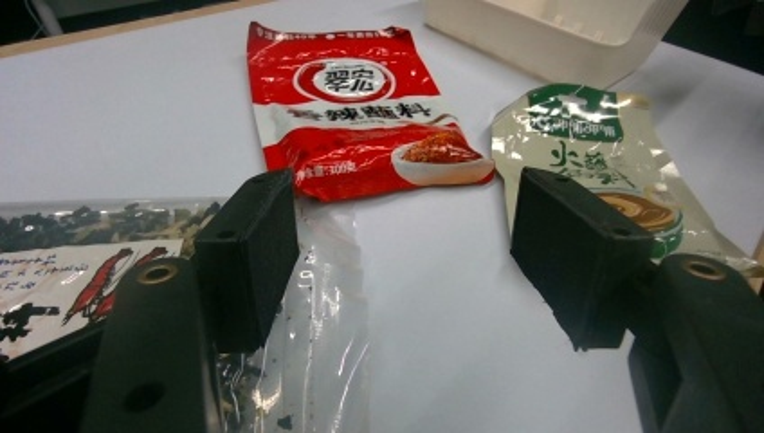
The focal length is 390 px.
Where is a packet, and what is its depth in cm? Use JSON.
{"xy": [359, 127], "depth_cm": 27.7}
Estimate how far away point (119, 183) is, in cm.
23.4
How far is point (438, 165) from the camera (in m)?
0.248
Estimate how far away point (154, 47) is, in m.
0.358
